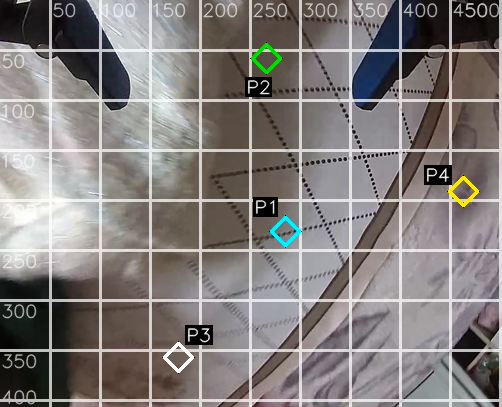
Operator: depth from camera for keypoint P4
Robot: The distance between the lens and keypoint P4 is 27.1 cm.
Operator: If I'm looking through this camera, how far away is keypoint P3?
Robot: The picture puts keypoint P3 at a depth of 26.8 cm.
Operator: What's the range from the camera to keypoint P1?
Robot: Keypoint P1 is at a depth of 22.5 cm.
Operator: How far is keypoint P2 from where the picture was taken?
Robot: From the viewpoint of this photo, keypoint P2 is 16.7 cm away.
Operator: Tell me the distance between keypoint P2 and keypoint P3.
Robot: Keypoint P2 and keypoint P3 are 30.7 cm apart.
